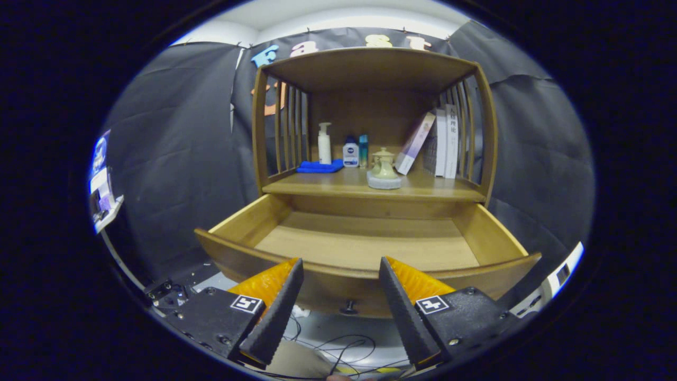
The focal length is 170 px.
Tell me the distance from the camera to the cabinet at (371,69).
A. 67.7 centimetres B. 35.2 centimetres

B

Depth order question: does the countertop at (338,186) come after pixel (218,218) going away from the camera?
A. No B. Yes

A

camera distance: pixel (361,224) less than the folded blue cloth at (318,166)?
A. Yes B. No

A

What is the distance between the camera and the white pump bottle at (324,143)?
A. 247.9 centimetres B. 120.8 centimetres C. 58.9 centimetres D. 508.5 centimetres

C

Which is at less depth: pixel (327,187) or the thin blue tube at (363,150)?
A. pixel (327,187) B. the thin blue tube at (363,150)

A

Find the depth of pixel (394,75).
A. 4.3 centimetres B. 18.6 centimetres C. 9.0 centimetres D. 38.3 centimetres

D

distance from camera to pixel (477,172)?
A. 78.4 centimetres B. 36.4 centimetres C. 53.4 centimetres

A

